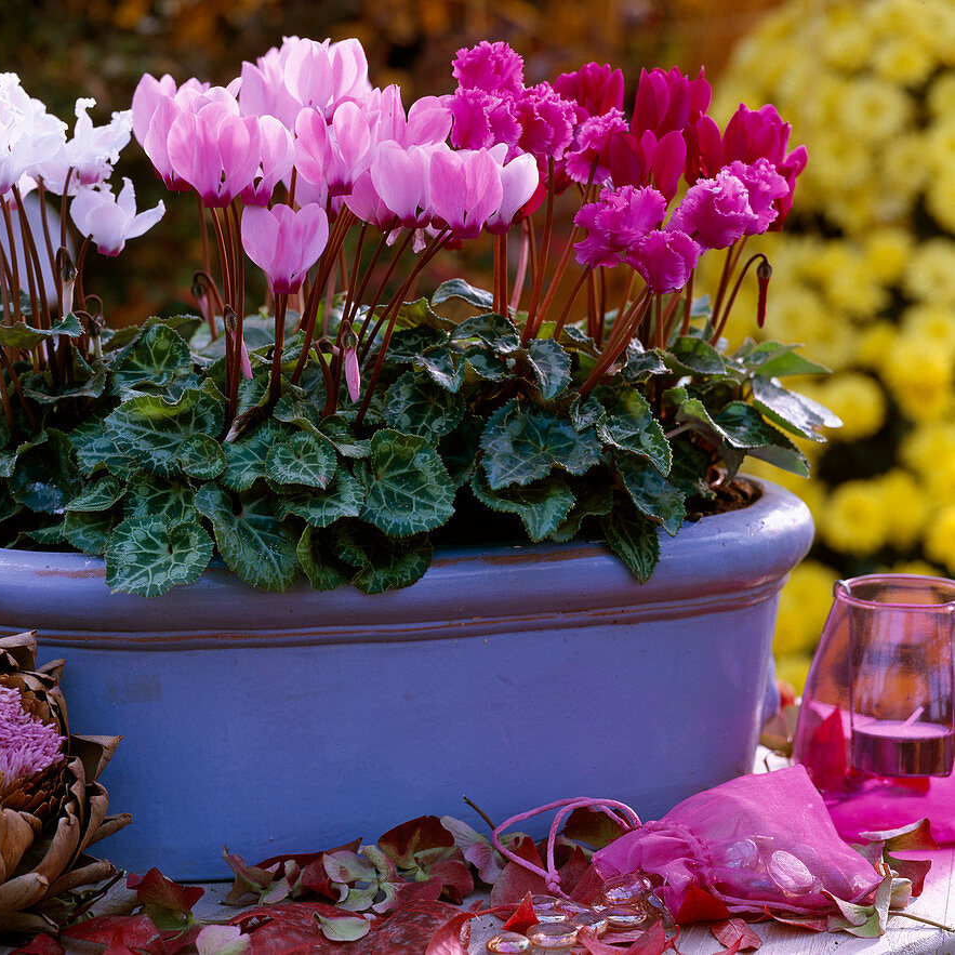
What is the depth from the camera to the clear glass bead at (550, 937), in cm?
134.9
